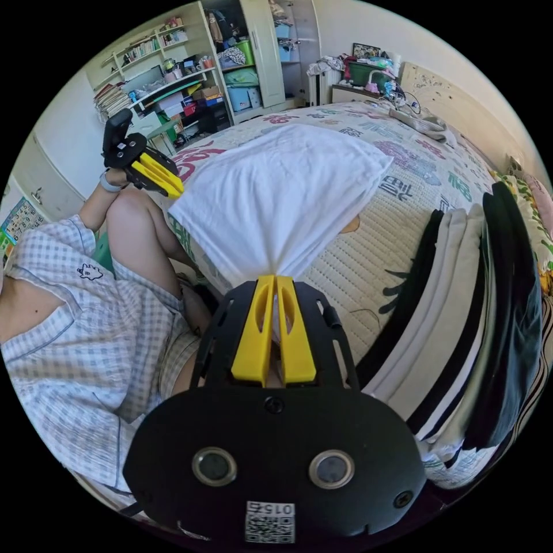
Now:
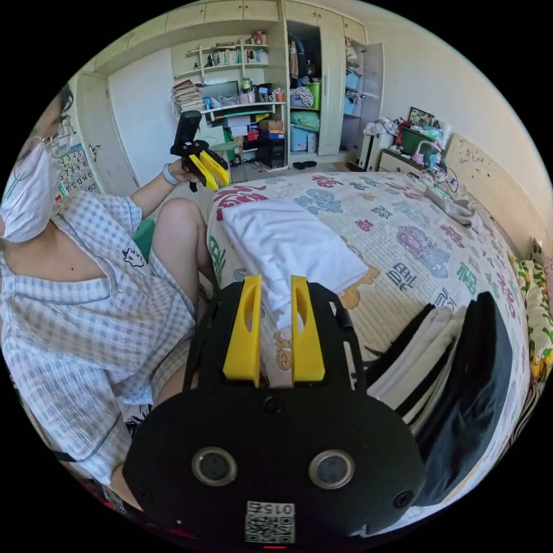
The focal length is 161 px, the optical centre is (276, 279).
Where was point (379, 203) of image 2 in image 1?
[345, 125]
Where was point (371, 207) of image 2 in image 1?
[338, 129]
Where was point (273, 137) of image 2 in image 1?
[211, 104]
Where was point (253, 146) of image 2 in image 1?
[192, 119]
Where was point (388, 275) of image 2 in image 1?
[381, 187]
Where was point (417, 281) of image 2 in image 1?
[414, 189]
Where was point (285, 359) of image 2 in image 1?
hidden
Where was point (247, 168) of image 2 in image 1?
[193, 143]
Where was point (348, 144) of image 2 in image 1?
[294, 90]
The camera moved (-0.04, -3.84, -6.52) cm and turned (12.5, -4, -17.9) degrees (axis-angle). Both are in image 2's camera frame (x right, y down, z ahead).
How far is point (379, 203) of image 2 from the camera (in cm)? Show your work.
In image 1: (345, 125)
Lens distortion: too large to triangulate
Depth by eye ≈ 48.4 cm
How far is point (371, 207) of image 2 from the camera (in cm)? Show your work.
In image 1: (338, 129)
Lens distortion: too large to triangulate
Depth by eye ≈ 46.7 cm
